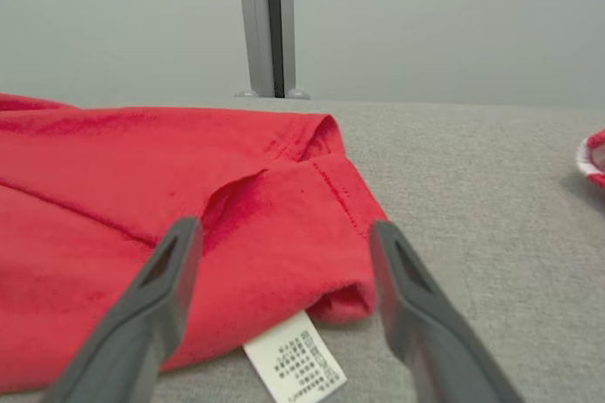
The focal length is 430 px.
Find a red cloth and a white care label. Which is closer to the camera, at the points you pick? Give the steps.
Red cloth: pixel (81, 196), depth ≈ 20.6 cm
White care label: pixel (295, 364), depth ≈ 15.0 cm
Depths: 15.0 < 20.6
Closer to the camera: white care label
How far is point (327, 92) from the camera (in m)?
0.656
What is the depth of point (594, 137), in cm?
21.9
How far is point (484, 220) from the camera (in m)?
0.214
